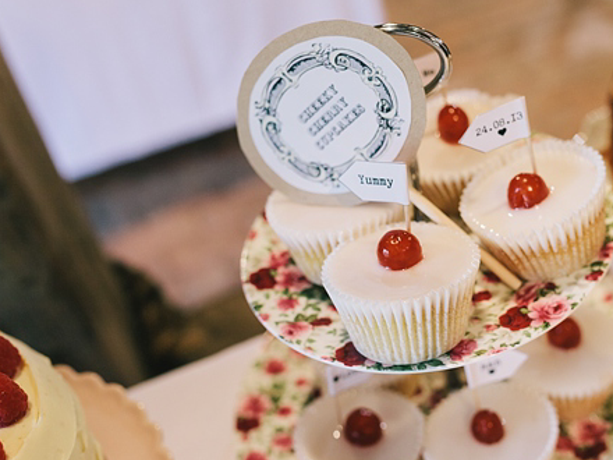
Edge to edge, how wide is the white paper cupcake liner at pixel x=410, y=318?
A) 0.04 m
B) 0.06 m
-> B)
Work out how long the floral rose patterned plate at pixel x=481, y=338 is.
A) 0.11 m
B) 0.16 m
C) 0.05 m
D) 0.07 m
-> B)
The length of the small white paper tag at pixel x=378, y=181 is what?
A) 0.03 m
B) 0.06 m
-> A)
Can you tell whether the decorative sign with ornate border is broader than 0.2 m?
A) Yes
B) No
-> B)
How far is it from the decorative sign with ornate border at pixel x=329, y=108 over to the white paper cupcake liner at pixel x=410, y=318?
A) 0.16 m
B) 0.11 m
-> B)
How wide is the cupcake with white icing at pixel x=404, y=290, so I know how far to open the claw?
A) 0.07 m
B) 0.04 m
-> A)
